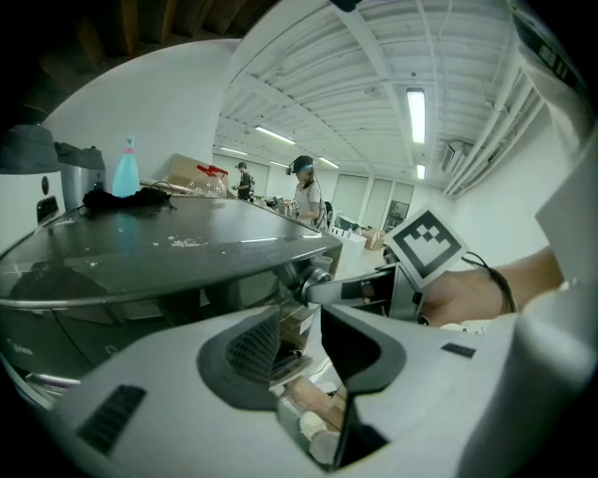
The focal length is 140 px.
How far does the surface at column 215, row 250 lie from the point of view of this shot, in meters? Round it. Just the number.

0.14

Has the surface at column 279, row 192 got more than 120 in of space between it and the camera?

Yes

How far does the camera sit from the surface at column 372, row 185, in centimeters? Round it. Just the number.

482

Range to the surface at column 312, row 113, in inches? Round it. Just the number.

90

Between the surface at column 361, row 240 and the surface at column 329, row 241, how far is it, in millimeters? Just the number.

2921

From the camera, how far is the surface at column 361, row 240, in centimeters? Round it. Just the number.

289

